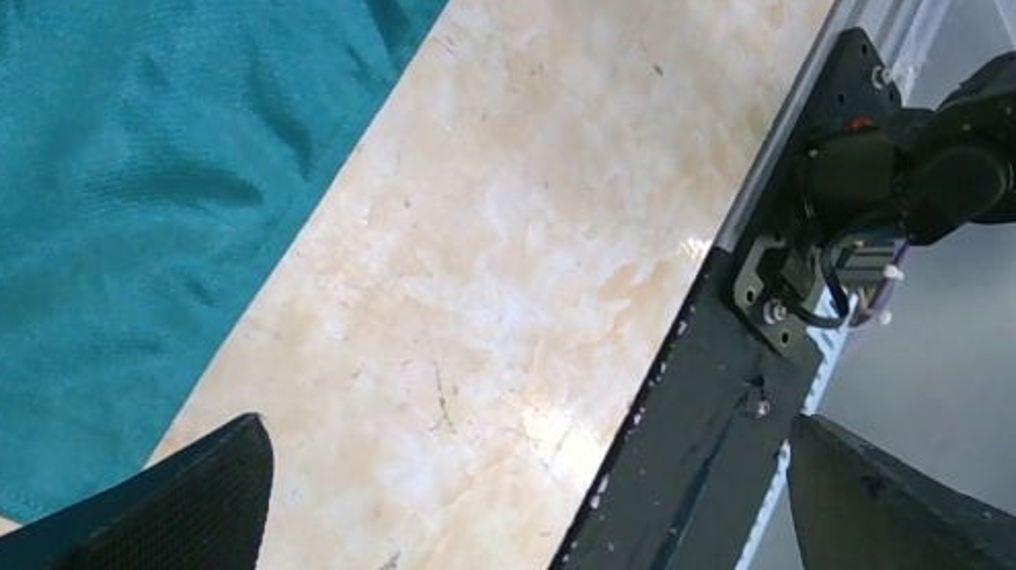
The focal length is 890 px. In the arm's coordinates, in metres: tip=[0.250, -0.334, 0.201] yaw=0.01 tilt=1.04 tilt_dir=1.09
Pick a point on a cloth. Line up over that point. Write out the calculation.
Cloth: pixel (27, 56)
Spot straight below the gripper: (183, 378)
Error right in the picture ≈ -0.047 m
Error up in the picture ≈ 0.096 m
Picture right, in the arm's axes = (cos(yaw), sin(yaw)) = (cos(0.01), sin(0.01)) = (1.000, 0.010)
Picture up, in the arm's axes = (-sin(yaw), cos(yaw)) = (-0.010, 1.000)
Move = error right * picture right + error up * picture up = -0.047 * (1.000, 0.010) + 0.096 * (-0.010, 1.000) = (-0.048, 0.096) m
New position = tip + move = (0.250, -0.334) + (-0.048, 0.096) = (0.202, -0.238) m
Distance to move = sqrt((-0.048)^2 + 0.096^2) = 0.107 m
Already lined up (within 0.02 m)? 0.107 >= 0.02, so no
